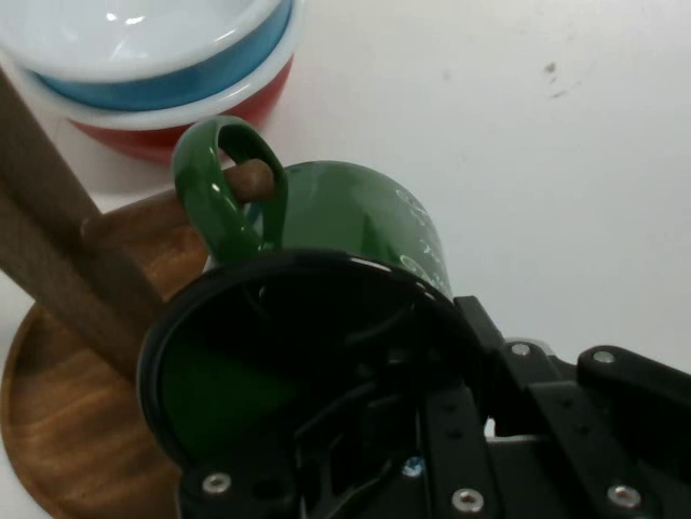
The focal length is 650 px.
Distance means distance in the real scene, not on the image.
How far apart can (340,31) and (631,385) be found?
1.098 feet

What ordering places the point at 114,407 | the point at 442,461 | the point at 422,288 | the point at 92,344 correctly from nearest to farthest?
the point at 442,461 → the point at 422,288 → the point at 92,344 → the point at 114,407

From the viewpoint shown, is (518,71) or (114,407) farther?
(518,71)

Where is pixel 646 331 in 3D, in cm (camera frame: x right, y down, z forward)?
(14.5, 3.5, 32.0)

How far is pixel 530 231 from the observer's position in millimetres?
346

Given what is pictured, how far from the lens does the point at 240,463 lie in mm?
115

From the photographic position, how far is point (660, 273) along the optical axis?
0.34 m

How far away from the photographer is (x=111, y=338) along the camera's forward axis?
25.0 cm

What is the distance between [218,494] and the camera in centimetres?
10.7

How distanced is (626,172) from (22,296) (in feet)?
1.06

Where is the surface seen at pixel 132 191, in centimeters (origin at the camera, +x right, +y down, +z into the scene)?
(-11.8, -3.7, 36.2)

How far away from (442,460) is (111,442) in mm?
221

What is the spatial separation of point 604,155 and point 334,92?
159 millimetres

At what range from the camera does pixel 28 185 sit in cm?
17.2

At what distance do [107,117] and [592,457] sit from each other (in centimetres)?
25.4

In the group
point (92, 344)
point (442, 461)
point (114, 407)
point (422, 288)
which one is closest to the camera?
point (442, 461)

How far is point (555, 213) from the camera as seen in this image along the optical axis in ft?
1.15

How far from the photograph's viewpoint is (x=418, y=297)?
15.5cm

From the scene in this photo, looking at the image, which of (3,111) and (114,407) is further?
(114,407)

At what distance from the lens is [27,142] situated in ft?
0.55

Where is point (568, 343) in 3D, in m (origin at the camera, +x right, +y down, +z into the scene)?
(0.107, 0.041, 0.317)

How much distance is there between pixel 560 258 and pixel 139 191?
0.23 m

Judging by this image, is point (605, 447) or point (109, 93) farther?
point (109, 93)
